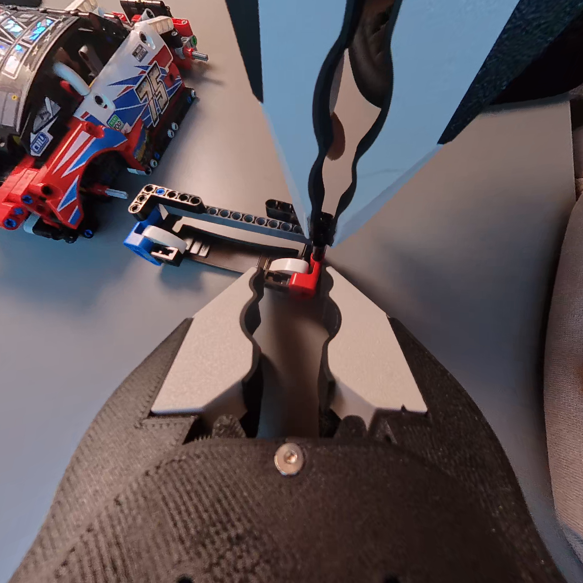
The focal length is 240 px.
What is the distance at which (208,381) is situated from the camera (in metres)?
0.070

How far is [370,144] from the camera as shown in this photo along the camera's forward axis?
84mm

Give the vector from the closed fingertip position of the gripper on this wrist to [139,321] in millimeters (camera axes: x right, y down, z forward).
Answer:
(-98, 34, 5)

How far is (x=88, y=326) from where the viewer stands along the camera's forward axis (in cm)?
15.9

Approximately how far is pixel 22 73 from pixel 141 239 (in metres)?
0.109

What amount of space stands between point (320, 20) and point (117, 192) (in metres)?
0.165

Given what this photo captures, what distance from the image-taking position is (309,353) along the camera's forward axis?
5.69 inches

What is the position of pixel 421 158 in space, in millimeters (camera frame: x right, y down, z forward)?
(44, -45, 83)

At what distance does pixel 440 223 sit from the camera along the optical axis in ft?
0.542

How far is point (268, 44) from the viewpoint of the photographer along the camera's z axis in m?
0.073

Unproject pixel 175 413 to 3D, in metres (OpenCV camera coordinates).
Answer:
(-0.030, 0.031, 0.062)

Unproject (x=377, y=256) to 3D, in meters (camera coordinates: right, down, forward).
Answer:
(0.057, -0.023, 0.161)

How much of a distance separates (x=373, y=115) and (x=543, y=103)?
12.8 centimetres

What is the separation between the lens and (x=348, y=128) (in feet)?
0.648

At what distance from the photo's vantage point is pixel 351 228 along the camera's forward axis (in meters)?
0.117

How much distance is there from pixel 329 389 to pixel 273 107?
0.311ft

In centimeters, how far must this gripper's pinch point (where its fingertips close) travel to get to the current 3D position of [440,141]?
9.5

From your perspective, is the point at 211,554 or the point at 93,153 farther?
the point at 93,153

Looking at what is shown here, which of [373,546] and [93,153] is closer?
[373,546]

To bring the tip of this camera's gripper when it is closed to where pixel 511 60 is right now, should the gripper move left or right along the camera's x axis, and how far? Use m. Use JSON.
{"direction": "right", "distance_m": 0.055}

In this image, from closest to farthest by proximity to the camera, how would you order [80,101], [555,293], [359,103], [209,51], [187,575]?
[187,575]
[555,293]
[80,101]
[359,103]
[209,51]

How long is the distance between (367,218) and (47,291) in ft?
0.701

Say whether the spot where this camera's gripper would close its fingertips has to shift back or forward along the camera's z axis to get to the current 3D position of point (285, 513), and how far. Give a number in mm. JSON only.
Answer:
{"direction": "back", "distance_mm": 110}

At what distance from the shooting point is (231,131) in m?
0.205

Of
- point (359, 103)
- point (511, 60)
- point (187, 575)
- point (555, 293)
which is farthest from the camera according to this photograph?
point (359, 103)

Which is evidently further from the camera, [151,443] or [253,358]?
[253,358]

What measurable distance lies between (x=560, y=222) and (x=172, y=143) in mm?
290
